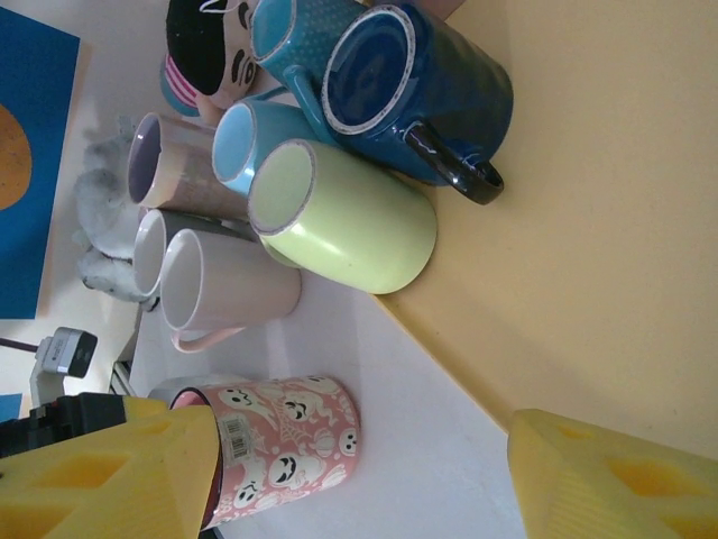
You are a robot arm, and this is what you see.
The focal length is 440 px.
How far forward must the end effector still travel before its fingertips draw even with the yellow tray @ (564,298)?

135 millimeters

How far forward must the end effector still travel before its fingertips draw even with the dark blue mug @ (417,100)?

169 millimeters

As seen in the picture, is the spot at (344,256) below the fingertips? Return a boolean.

false

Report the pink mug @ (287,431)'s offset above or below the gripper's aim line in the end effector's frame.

152 millimeters down

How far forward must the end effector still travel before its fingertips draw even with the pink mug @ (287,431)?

140 millimeters

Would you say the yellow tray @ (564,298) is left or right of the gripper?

right

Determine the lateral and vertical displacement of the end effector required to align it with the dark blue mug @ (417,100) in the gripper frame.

28 millimeters to the right, 49 millimeters up

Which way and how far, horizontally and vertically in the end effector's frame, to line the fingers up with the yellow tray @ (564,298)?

109 millimeters to the right, 47 millimeters down

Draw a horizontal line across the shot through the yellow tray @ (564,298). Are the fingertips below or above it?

below

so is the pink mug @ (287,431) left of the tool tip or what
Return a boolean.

true

